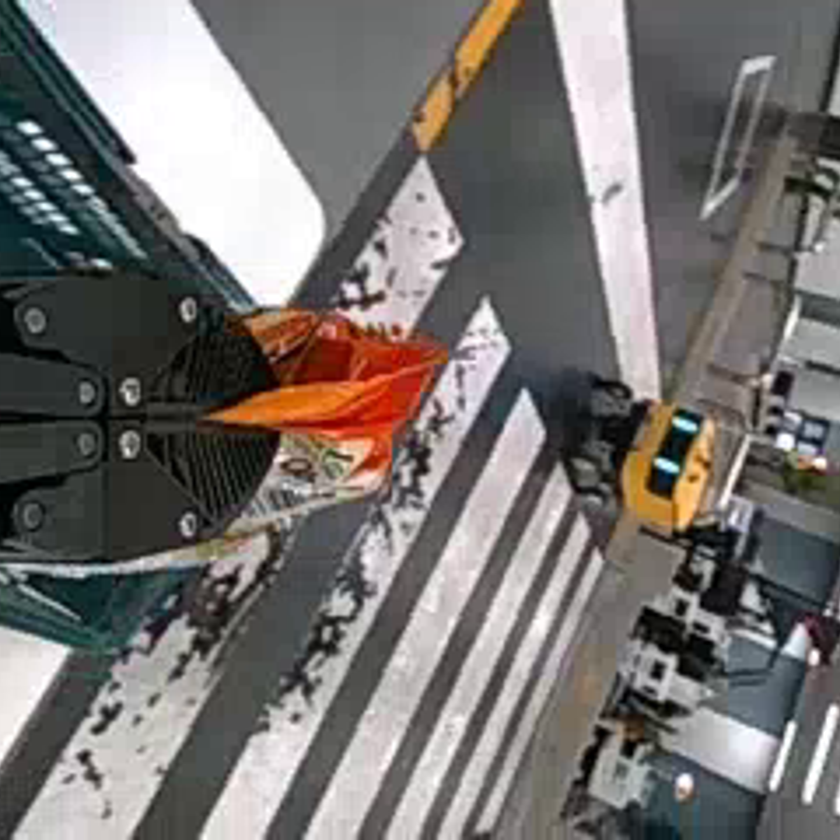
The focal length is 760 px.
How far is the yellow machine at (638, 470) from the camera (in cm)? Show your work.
Actual span ≈ 64.5 cm
Opposite edges: (625, 506), (663, 404)
Span in pixels = √((663 - 625)² + (506 - 404)²) = 109 px
Depth = focal length · actual span / span in pixels = 760 · 64.5 / 109 = 449.7 cm
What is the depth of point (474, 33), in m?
2.197
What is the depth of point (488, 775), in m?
5.106
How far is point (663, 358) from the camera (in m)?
6.036
